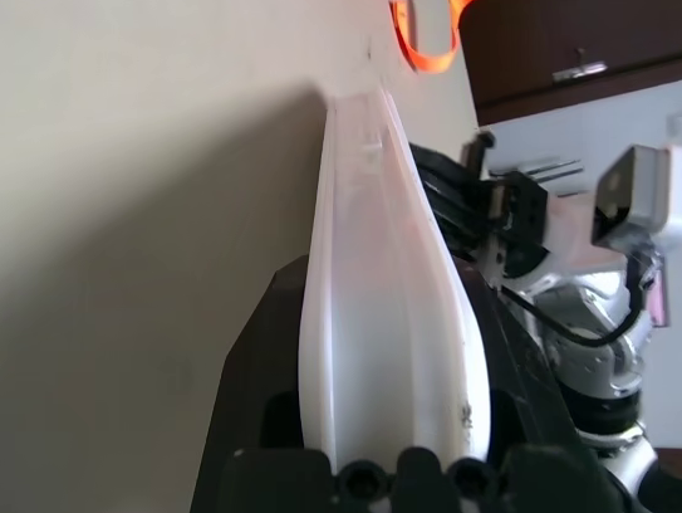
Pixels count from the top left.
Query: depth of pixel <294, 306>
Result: 9.5 cm.
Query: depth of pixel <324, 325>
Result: 8.2 cm.
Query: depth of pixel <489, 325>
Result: 9.0 cm.
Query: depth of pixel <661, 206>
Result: 22.6 cm.
